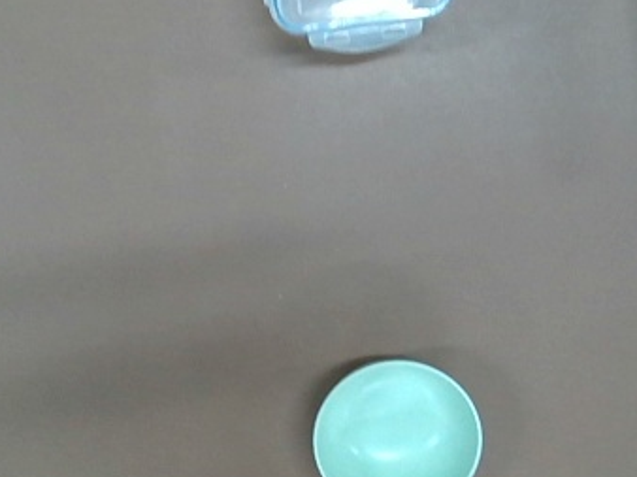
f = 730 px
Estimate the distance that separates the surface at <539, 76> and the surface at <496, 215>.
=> Close to 118 millimetres.
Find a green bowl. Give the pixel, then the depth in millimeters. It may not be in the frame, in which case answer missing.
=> <398, 438>, 632 millimetres
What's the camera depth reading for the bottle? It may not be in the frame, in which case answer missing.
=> missing
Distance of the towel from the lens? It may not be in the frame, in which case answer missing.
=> missing
